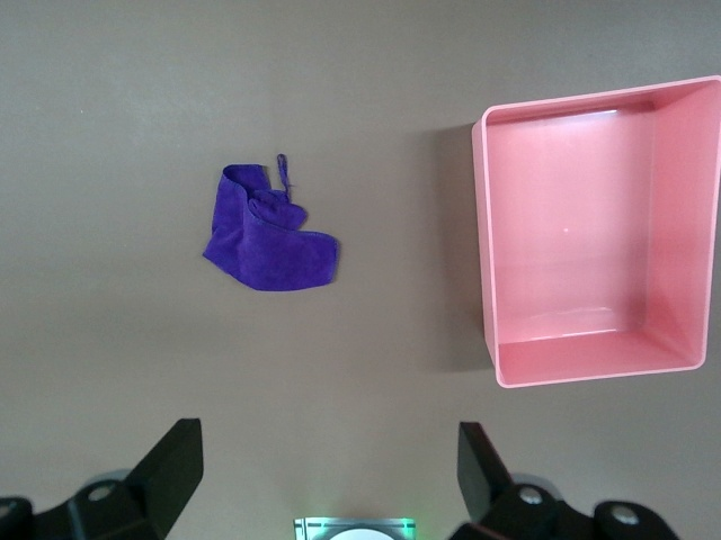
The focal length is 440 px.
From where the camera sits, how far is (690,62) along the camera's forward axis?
19.94 inches

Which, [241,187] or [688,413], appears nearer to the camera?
[241,187]

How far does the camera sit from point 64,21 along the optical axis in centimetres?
52.2

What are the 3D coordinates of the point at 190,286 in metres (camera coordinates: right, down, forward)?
(-0.240, 0.020, 0.606)

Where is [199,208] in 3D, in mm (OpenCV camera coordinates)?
(-217, -84, 576)

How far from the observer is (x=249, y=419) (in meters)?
0.658

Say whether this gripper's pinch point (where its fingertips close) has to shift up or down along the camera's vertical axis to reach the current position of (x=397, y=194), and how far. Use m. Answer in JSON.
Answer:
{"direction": "up", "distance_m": 0.160}

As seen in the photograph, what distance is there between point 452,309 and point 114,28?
0.552 m

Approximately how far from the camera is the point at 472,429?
0.137m

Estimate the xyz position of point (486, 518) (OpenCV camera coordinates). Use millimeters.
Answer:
(28, 55, 97)

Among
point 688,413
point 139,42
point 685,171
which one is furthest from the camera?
point 688,413

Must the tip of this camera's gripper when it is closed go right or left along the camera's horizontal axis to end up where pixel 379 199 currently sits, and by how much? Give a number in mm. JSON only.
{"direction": "right", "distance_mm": 31}

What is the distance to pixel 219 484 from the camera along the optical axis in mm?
691

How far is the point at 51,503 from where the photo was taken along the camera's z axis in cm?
71.4

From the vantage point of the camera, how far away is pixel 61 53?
1.741 feet

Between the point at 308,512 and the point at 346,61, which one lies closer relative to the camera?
the point at 346,61

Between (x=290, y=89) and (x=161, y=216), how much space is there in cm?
23.9

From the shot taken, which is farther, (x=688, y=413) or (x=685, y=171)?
(x=688, y=413)

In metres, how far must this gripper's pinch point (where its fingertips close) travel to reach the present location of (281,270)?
0.434

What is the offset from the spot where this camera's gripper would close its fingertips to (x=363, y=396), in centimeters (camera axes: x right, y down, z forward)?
(1.1, 12.4, 47.6)

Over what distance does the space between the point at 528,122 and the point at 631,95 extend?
0.111 metres

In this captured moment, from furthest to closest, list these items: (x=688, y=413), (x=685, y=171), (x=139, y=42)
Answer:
(x=688, y=413)
(x=139, y=42)
(x=685, y=171)

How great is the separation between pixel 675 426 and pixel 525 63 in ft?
1.825

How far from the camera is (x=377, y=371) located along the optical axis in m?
0.628

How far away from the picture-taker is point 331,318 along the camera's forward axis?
0.610m

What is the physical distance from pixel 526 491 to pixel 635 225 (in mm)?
559

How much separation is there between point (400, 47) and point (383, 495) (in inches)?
25.35
